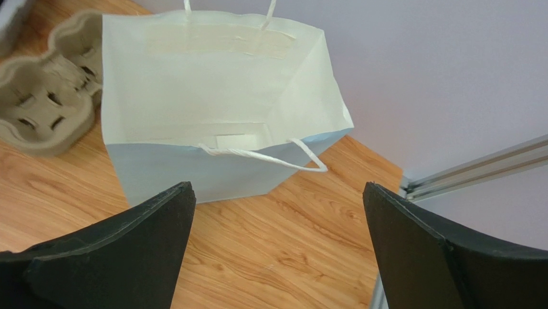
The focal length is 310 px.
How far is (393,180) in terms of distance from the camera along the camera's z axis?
0.63m

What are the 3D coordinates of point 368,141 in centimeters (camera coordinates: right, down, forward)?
(19.1, -2.6, 61.9)

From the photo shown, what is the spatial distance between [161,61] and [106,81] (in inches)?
3.23

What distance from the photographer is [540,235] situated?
42.5 cm

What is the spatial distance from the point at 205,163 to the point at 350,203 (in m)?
0.37

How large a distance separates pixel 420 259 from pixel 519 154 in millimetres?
502

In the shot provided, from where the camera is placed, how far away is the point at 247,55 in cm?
32.9

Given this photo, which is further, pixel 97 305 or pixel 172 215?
pixel 172 215

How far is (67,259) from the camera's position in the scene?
6.4 cm

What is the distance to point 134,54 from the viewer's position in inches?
10.60

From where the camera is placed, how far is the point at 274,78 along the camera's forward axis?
37.6 cm

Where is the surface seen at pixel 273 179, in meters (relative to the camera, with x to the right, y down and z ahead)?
(-0.001, 0.032, 0.405)

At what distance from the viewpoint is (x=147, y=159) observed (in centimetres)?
24.1

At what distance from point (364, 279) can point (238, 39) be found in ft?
1.47

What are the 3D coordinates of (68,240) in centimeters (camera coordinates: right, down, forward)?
(-5.4, 2.3, 8.1)

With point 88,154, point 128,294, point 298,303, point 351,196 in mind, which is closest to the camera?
point 128,294

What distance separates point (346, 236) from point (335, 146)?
0.572 ft

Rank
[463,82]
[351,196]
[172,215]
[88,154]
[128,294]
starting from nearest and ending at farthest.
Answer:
[128,294] → [172,215] → [463,82] → [88,154] → [351,196]

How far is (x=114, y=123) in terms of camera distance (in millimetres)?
220

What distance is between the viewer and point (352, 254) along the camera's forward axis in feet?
1.78

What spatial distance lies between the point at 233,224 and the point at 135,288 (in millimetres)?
404

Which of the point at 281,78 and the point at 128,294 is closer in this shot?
the point at 128,294

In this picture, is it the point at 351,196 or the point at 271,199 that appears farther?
the point at 351,196
